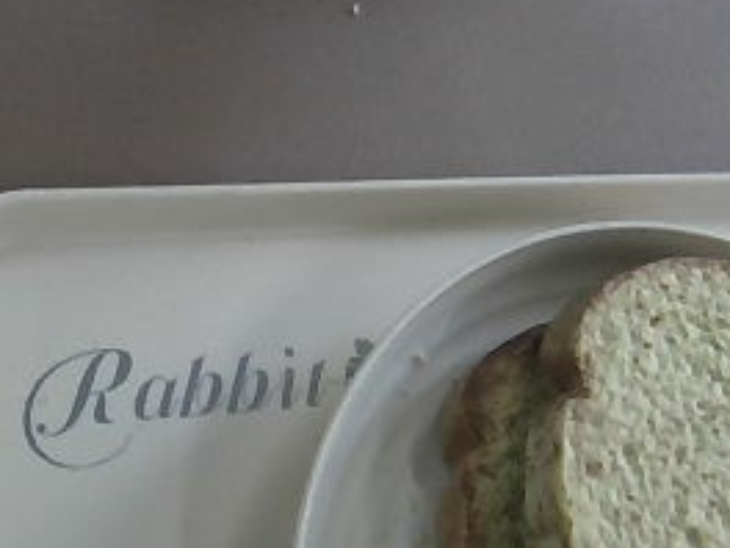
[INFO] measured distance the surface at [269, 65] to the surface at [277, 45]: 0.6 cm.
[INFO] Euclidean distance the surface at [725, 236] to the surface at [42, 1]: 19.7 cm.
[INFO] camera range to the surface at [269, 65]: 33.7 cm.
